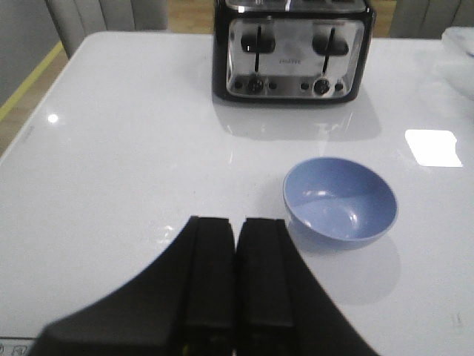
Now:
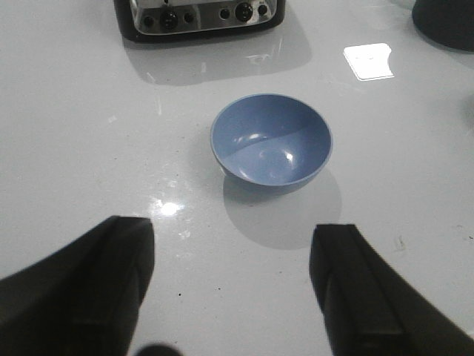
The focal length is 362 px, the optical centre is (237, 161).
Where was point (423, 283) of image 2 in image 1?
out of view
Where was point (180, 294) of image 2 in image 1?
hidden
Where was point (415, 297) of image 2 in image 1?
on the gripper
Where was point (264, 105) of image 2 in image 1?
[334, 167]
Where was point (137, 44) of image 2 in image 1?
[224, 102]
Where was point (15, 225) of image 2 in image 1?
[104, 234]
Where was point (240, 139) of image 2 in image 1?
[308, 193]
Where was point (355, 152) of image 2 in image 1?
[418, 225]
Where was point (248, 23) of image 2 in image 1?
[324, 96]
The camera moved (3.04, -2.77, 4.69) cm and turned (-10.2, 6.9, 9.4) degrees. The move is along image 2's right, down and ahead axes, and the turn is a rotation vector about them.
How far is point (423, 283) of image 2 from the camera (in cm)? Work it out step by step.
Match in image 1: out of view, so can't triangulate
Depth by eye ~ 35.7 cm
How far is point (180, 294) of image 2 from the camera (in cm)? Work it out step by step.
Match in image 1: hidden, so can't triangulate
Depth by eye ~ 35.0 cm
